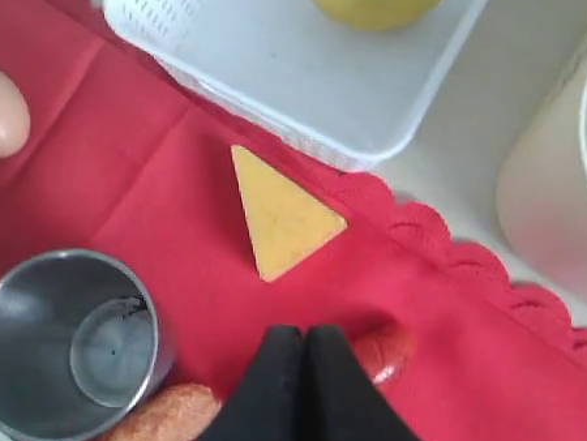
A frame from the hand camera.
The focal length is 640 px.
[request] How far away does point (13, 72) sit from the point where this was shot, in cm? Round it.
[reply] 36 cm
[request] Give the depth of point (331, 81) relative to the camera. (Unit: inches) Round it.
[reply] 14 in
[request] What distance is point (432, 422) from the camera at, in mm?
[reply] 327 mm
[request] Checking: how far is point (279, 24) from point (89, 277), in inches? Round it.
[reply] 7 in
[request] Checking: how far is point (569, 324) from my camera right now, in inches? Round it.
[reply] 13 in
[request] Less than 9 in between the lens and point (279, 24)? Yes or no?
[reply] no
